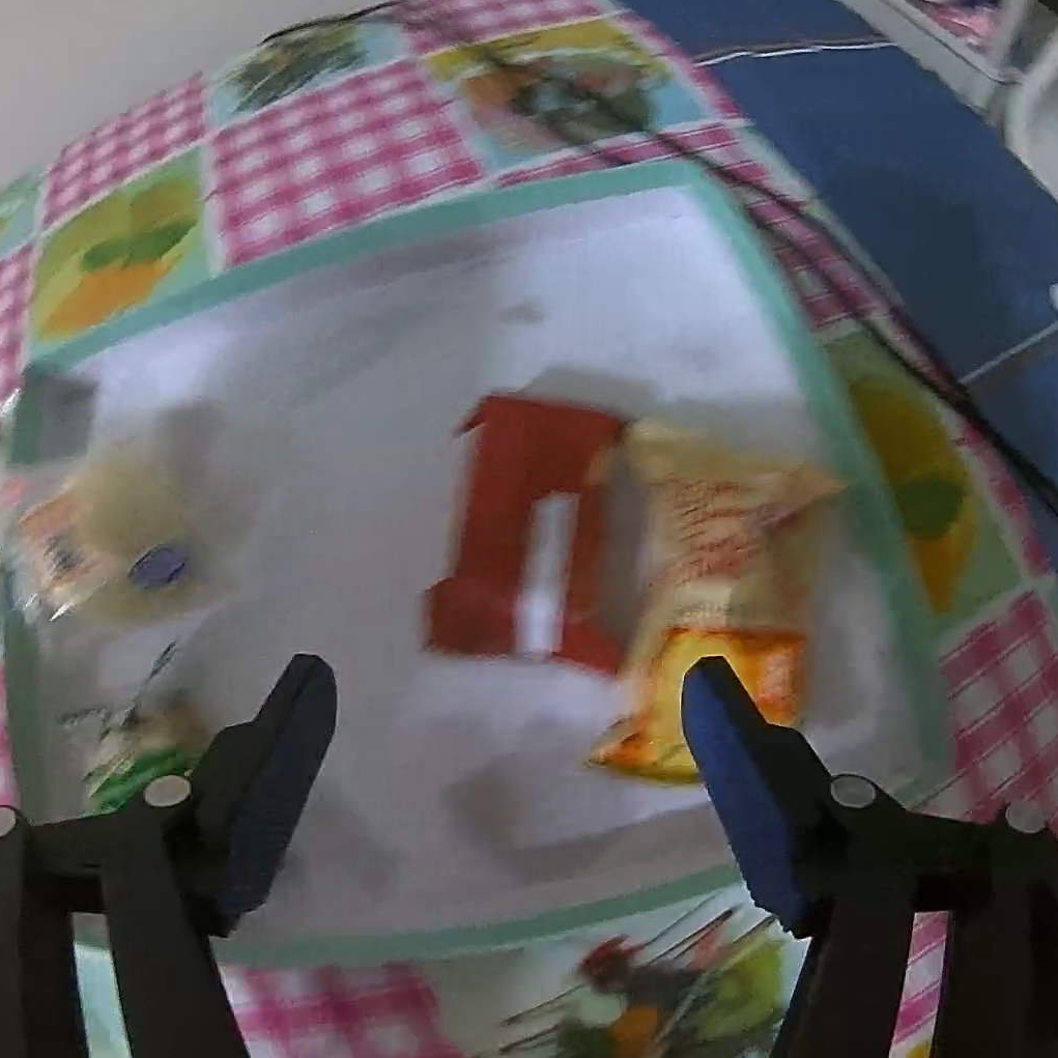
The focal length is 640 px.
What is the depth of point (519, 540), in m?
0.171
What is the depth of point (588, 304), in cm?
22.4
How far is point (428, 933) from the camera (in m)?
0.140
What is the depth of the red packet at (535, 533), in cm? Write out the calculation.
Physical size: about 7.2 cm
Opposite edges: (519, 655), (554, 401)
Size in the image = sqrt((554 - 519)^2 + (655 - 401)^2) = 256 px
Depth = focal length * physical size / size in the image = 640 * 7.2 / 256 = 18.0 cm
